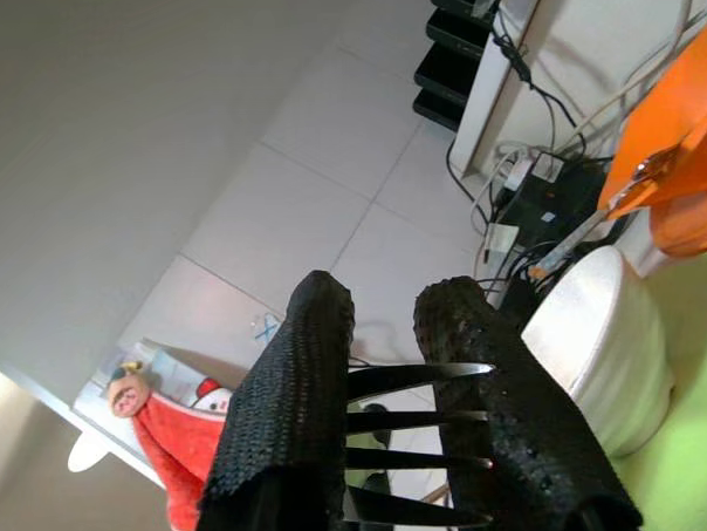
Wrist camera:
Input: what is distance of pixel (480, 317) to the camera
Tell me briefly.
Output: Estimated at 80 mm.
Input: Say which is nearer to the lens: pixel (558, 192) or pixel (439, 62). Tell me briefly.
Output: It's pixel (558, 192).
Input: Pixel (283, 272) vs pixel (603, 63): how much deeper into the scene is the first? Tell me briefly.
Output: Roughly 351 mm.
Input: Looking at this photo, what's the depth of pixel (102, 402)? Tell me briefly.
Output: Around 883 mm.
